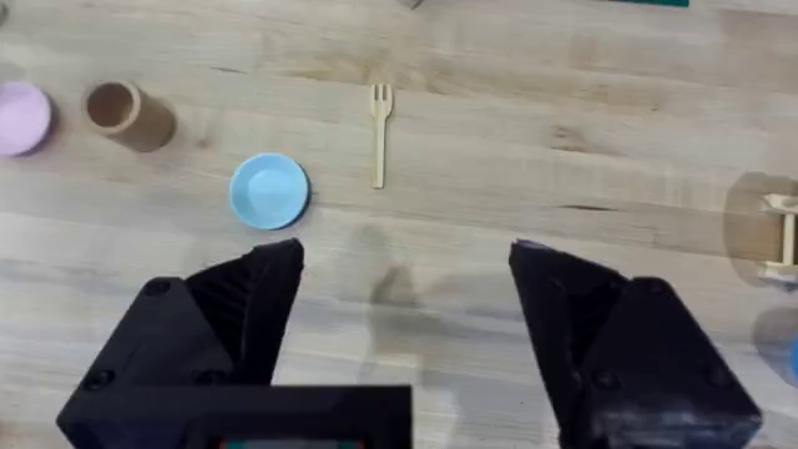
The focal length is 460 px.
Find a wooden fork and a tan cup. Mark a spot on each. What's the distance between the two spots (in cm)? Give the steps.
Wooden fork: pixel (379, 149), depth ≈ 47.0 cm
Tan cup: pixel (122, 112), depth ≈ 45.8 cm
Difference in the image plane ≈ 26.0 cm
Depth difference = 47.0 - 45.8 = 1.2 cm
Straight-line distance = √(difference in the image plane² + depth difference²) = √(26.0² + 1.2²) = 26.0 cm
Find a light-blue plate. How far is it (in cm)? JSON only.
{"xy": [269, 191], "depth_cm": 46.3}
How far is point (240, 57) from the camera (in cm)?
49.1
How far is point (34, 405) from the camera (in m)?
0.443
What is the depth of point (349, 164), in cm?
47.2
